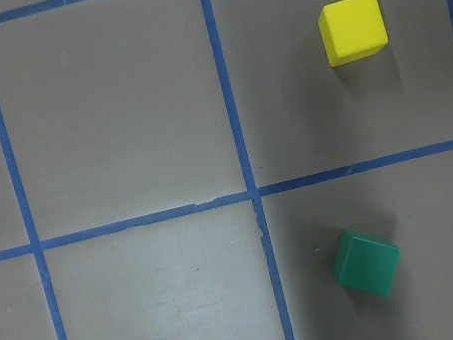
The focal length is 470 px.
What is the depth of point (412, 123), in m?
0.48
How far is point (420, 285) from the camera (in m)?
0.50
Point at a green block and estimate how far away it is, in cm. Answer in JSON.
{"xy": [366, 266], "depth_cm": 44.6}
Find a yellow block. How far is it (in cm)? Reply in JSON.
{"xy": [352, 25], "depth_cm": 42.7}
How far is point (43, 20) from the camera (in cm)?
46.8
